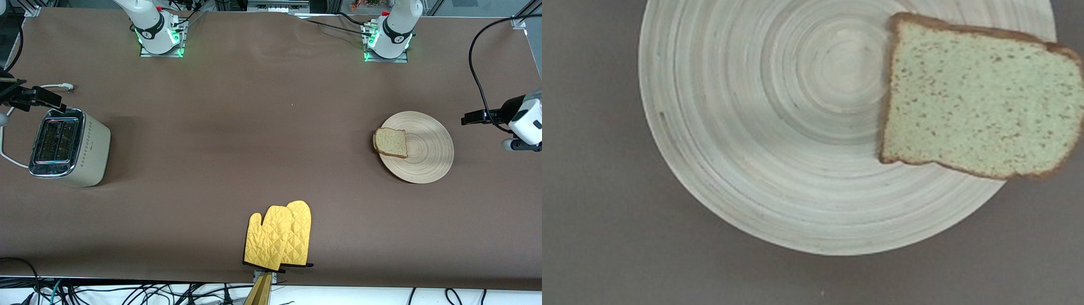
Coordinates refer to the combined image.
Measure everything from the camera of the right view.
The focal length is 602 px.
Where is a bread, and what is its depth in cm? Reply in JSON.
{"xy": [984, 114], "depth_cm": 43.3}
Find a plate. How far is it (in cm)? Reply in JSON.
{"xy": [779, 141], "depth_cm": 47.2}
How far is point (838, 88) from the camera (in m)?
0.46
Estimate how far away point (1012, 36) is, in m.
0.42
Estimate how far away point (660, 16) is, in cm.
41.0
